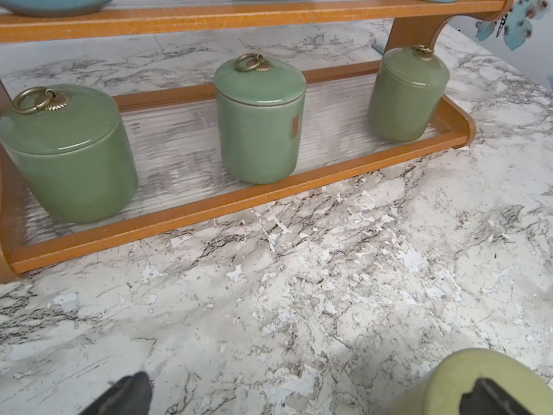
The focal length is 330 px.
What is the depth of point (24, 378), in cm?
21.6
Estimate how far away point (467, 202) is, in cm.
38.1
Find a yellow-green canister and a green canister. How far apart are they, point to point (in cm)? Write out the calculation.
Yellow-green canister: pixel (260, 86), depth ≈ 27.1 cm
Green canister: pixel (62, 134), depth ≈ 22.2 cm
Offset across the image ≈ 13.4 cm
Depth offset = 27.1 - 22.2 = 4.9 cm
Total distance = √(offset across the image² + depth offset²) = √(13.4² + 4.9²) = 14.3 cm
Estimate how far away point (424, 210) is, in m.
0.36
